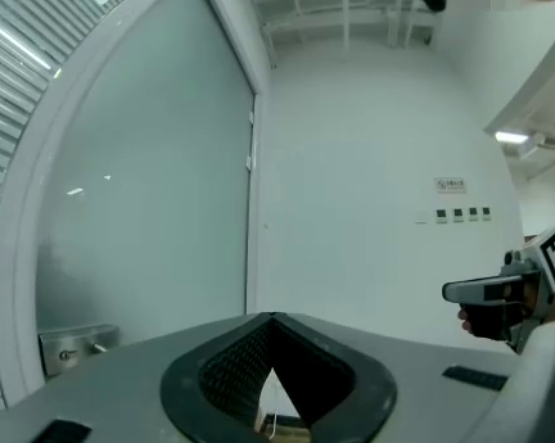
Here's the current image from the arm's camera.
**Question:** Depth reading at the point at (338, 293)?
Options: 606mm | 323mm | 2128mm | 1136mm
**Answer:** 1136mm

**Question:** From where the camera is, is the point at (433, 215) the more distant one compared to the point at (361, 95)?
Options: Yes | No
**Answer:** No

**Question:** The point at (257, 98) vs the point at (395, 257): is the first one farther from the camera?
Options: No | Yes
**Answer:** Yes

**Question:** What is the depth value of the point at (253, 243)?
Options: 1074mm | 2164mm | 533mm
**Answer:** 1074mm

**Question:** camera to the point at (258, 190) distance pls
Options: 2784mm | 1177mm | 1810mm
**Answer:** 1177mm

